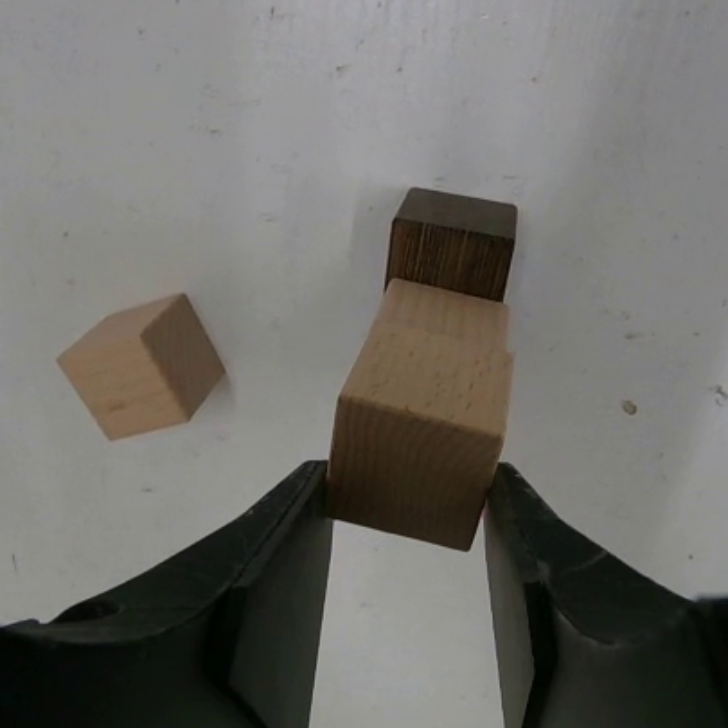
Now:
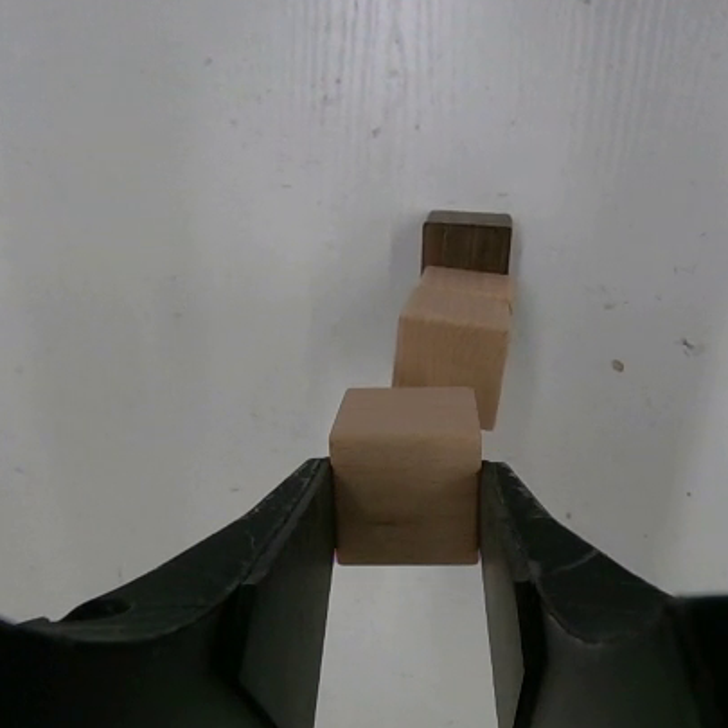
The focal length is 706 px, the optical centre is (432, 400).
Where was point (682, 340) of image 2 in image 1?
[716, 387]
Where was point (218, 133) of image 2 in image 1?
[119, 46]
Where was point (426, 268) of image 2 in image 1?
[392, 281]
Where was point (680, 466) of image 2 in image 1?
[687, 526]
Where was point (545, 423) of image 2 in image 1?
[530, 462]
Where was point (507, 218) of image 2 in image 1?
[512, 211]
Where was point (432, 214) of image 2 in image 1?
[410, 198]
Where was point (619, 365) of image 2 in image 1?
[631, 407]
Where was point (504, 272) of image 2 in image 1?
[498, 297]
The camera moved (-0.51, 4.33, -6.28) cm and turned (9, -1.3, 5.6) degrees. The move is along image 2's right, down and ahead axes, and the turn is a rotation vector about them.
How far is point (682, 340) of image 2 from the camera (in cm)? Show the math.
Same point in image 1: (716, 387)
Lens distortion: small
With the camera's turn undone = (716, 387) rotated by (-9, 1.3, -5.6) degrees = (739, 470)
Shift in y = 470 - 340 = 130 px
Pixels from centre = 470 - 400 = 70 px
Depth = (focal length · move down - pixels from centre · move ahead) / shift = (706 · 4.33 - 70 · (-6.28)) / 130 = (3056.98 - (-439.6)) / 130 = 3496.58 / 130 = 26.9 cm
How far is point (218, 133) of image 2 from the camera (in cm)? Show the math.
Same point in image 1: (119, 46)
Lens distortion: small
With the camera's turn undone = (119, 46) rotated by (-9, 1.3, -5.6) degrees = (130, 207)
Shift in x = 130 - 218 = -88 px
Pixels from centre = 130 - 432 = -302 px
Depth = (focal length · move right - pixels from centre · move ahead) / shift = (706 · (-0.51) - (-302) · (-6.28)) / (-88) = (-360.06 - 1896.56) / (-88) = -2256.62 / (-88) = 25.6 cm
